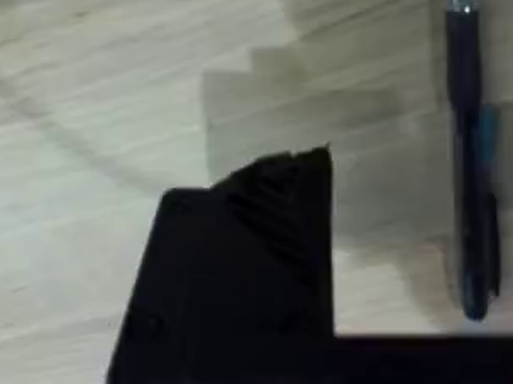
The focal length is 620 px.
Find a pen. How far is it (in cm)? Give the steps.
Pixel: (468, 139)
Endpoints: (453, 136), (493, 133)
Span in the image = √((493 − 453)² + (136 − 133)²) = 40 px
Actual span ≈ 1.5 cm
Depth = focal length × actual span / span in the image = 620 × 1.5 / 40 = 23.2 cm
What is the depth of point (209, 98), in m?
0.216
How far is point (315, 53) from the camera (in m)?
0.209
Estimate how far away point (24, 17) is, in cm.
20.4
